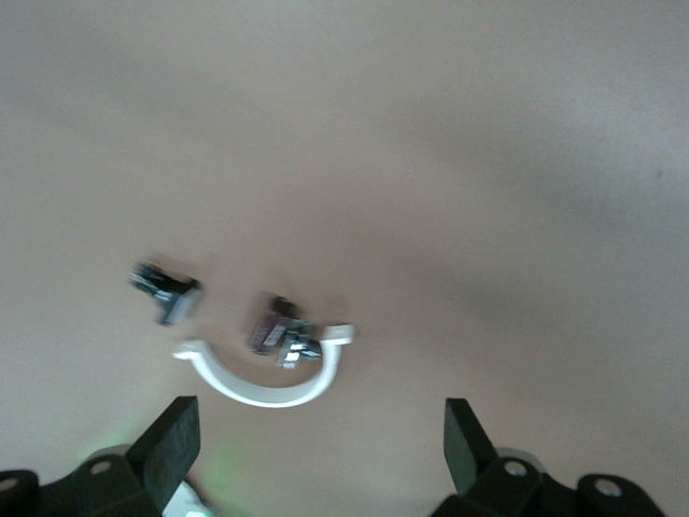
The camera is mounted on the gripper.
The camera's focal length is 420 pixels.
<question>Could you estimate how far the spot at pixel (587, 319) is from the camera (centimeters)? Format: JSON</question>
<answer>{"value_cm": 41.1}</answer>
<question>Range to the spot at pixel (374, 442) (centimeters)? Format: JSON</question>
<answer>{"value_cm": 52.7}</answer>
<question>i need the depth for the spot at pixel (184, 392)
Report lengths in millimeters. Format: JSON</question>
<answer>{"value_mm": 523}</answer>
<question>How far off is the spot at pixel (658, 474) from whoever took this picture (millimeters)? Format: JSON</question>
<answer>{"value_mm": 498}</answer>
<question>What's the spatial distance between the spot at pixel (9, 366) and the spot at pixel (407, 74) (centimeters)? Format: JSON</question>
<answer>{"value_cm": 60.1}</answer>
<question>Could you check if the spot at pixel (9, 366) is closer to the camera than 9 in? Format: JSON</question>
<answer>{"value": false}</answer>
